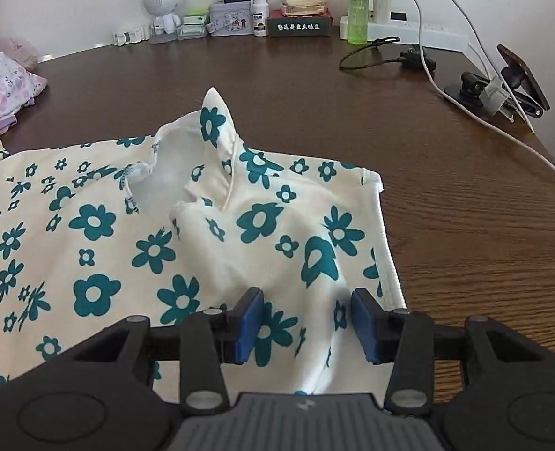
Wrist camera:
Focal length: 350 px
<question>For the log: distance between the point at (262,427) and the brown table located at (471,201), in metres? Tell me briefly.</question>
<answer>About 0.22m, straight-line.</answer>
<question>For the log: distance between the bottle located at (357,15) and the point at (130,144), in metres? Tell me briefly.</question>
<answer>About 0.39m, straight-line.</answer>
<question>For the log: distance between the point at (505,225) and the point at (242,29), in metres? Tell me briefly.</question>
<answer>About 0.55m, straight-line.</answer>
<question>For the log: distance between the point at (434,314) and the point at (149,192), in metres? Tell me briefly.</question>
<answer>About 0.19m, straight-line.</answer>
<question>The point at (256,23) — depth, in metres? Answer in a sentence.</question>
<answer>The depth is 0.53m.</answer>
